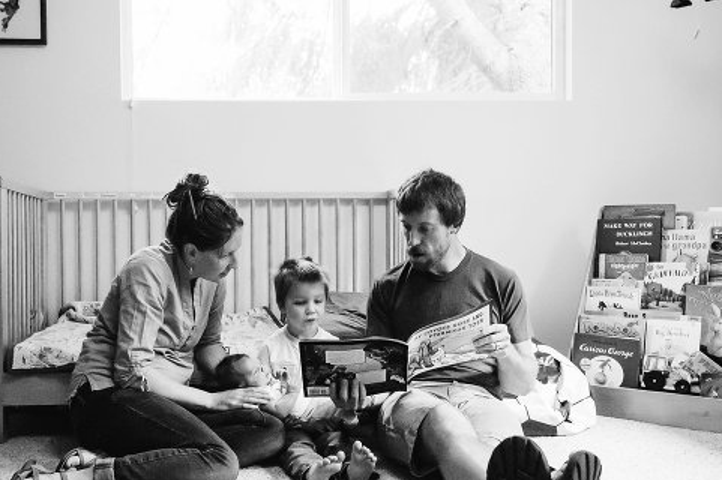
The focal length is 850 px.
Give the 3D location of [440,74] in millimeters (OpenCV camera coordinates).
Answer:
(317, -666, 3433)

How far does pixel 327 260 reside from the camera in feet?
10.8

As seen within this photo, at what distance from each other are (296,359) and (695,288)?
4.39ft

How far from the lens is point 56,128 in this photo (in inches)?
124

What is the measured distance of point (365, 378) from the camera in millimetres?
1788

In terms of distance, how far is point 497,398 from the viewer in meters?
1.94

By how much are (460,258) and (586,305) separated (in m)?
1.12

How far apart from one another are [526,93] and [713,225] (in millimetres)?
964

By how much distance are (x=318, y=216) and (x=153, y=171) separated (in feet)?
2.16

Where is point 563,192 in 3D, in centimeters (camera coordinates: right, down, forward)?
(80, -19, 344)

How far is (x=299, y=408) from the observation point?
2.10m

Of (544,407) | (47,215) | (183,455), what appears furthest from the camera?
(47,215)

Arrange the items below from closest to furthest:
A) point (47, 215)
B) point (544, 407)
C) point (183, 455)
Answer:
point (183, 455) → point (544, 407) → point (47, 215)

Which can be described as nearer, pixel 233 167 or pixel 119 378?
pixel 119 378

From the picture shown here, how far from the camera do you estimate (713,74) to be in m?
3.48

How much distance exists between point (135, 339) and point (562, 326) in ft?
6.78

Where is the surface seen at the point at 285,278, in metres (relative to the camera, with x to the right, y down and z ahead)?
(-0.19, 0.10, 2.12)

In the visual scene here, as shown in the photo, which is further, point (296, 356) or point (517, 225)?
point (517, 225)

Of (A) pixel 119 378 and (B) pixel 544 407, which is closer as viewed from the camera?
(A) pixel 119 378

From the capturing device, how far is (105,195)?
312 cm

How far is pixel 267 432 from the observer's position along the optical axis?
2032mm

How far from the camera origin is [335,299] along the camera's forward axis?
292 centimetres

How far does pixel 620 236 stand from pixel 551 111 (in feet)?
2.20
